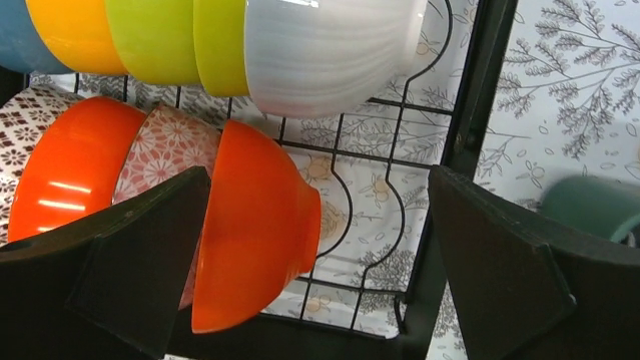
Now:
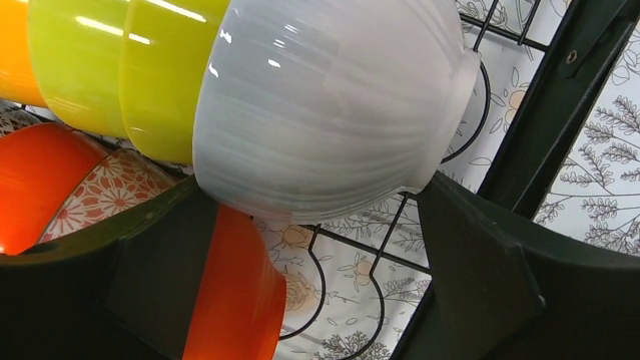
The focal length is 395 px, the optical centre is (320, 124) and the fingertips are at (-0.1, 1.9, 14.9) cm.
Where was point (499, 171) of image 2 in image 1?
[470, 73]
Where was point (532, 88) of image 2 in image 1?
out of view
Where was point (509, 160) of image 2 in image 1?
[475, 62]
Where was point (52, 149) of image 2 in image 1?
[107, 114]
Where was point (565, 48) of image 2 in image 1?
out of view
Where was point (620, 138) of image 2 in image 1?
[566, 30]
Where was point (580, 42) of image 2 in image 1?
out of view
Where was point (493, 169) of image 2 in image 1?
[465, 73]
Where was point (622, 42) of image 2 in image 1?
out of view
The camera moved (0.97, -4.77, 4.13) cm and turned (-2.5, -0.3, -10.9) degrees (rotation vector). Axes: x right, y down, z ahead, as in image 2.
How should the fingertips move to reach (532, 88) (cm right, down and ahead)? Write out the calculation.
Same point in image 1: out of view, so can't triangulate
Depth by eye ≈ 17.9 cm
Right of the camera = (x − centre x) × depth ÷ focal length = (532 − 320) × 17.9 ÷ 395 = 9.6 cm
Down from the camera = (y − centre y) × depth ÷ focal length = (88 − 124) × 17.9 ÷ 395 = -1.6 cm
Offset = (right, down, depth) − fingertips = (9.6, -1.6, 17.9) − (-0.1, 1.9, 14.9) = (9.7, -3.5, 3.0) cm
If I closed now, would that point be between the fingertips? no
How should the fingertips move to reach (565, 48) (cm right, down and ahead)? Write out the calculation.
Same point in image 1: out of view, so can't triangulate
Depth by eye ≈ 16.2 cm
Right of the camera ≈ 10.2 cm
Down from the camera ≈ -3.2 cm
Offset = (right, down, depth) − fingertips = (10.2, -3.2, 16.2) − (-0.1, 1.9, 14.9) = (10.3, -5.1, 1.3) cm
If I closed now, would that point be between the fingertips? no
